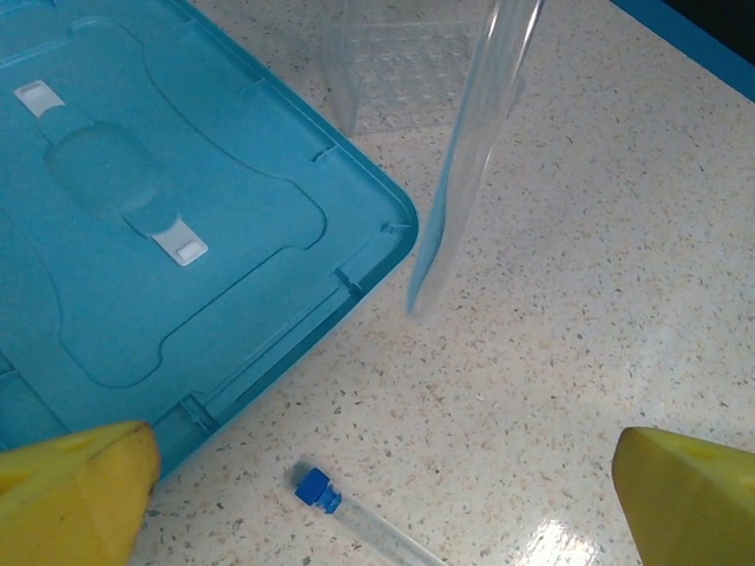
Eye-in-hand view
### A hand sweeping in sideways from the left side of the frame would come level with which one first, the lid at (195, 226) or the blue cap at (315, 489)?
the lid

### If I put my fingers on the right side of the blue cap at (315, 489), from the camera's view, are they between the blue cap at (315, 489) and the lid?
no

